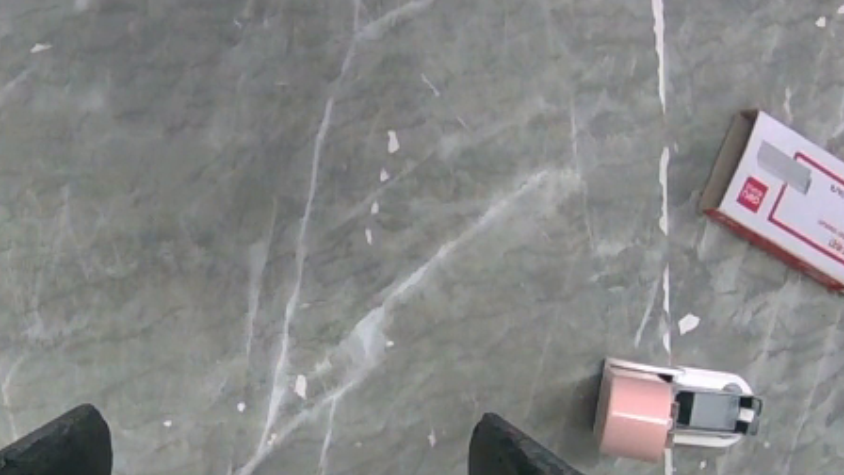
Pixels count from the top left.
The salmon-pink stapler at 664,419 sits 11.5 centimetres from the gripper's fingertips.
